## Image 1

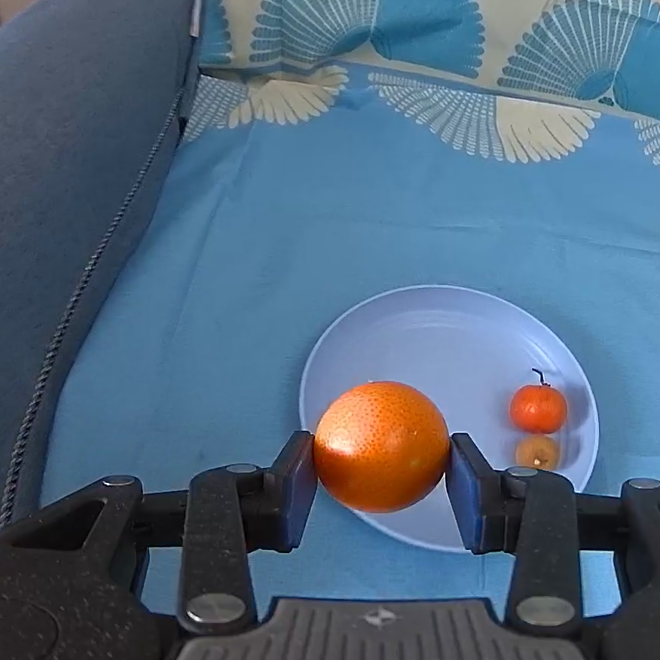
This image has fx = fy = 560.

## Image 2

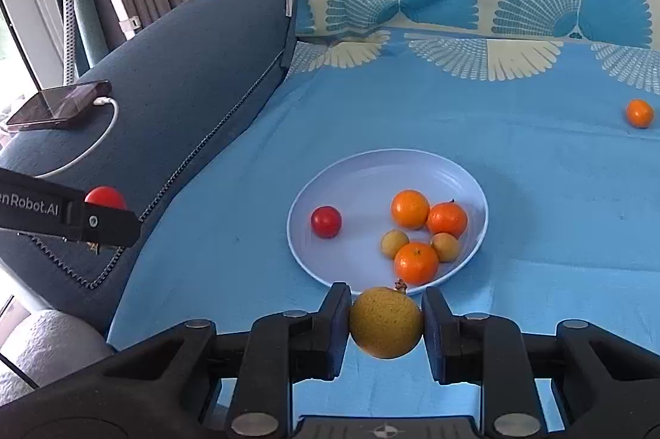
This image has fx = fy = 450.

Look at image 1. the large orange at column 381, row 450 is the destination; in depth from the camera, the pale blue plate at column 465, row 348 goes closer
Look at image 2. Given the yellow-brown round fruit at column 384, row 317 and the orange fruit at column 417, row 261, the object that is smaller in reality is the yellow-brown round fruit.
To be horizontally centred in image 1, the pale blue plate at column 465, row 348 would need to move left.
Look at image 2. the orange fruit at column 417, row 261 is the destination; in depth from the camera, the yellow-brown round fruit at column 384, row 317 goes farther
